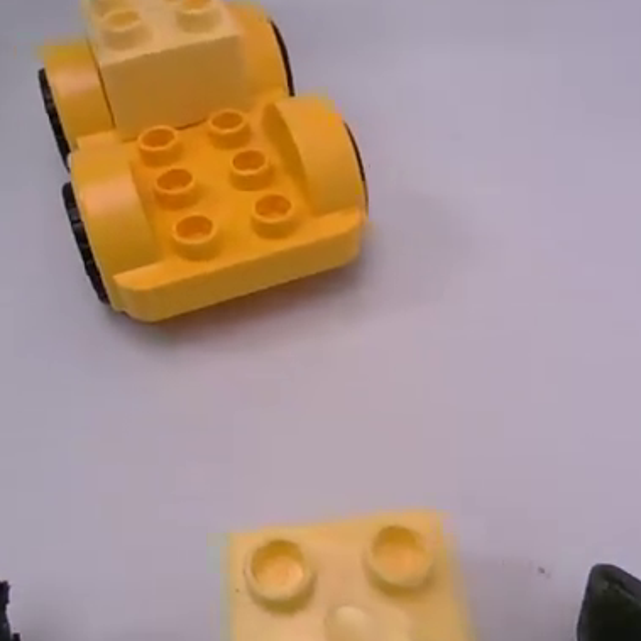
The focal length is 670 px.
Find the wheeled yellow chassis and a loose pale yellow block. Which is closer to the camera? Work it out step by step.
Wheeled yellow chassis: pixel (222, 185), depth ~ 14.3 cm
Loose pale yellow block: pixel (350, 630), depth ~ 8.9 cm
Compare the depths: 8.9 < 14.3
Closer: loose pale yellow block
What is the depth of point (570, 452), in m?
0.125
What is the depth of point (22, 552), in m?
0.120
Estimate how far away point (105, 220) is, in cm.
12.7
